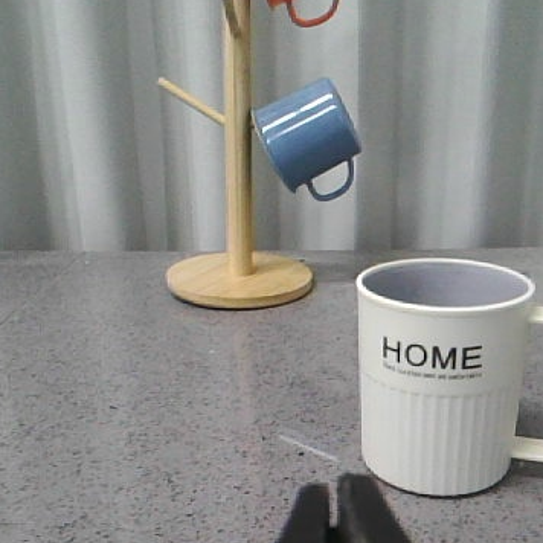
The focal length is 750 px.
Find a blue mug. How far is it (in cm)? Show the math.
Location: (307, 133)
Endpoints: (274, 163), (352, 126)
Size in pixels = sqrt((352 - 274)^2 + (163 - 126)^2) = 86 px
True size: about 6.8 cm
Distance = focal length * true size / size in pixels = 750 * 6.8 / 86 = 59.3 cm
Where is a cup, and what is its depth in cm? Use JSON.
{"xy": [446, 324], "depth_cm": 32.0}
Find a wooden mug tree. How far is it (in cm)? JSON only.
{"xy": [243, 278], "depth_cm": 64.3}
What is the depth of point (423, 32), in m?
0.74
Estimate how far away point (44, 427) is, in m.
0.42
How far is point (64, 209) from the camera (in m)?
0.79
